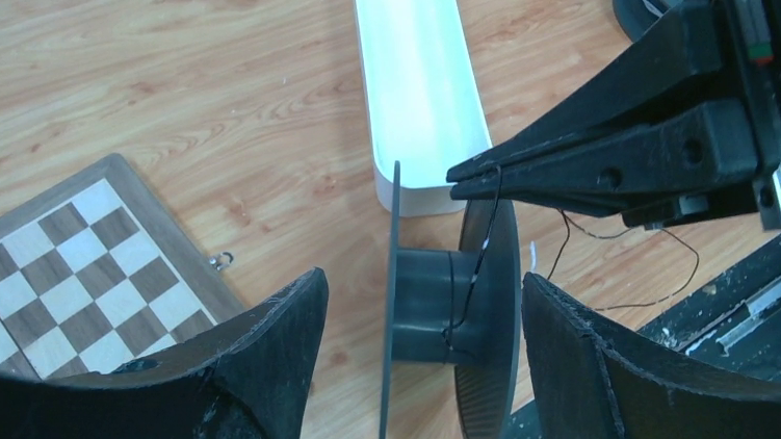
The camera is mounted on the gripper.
sensor-to-black spool at (439, 292) distance - 0.25 m
side offset from the fingertips to the chessboard at (102, 289) - left: 0.27 m
depth of the white tray at (430, 133) - 0.48 m
the chessboard at (102, 289) camera distance - 0.37 m
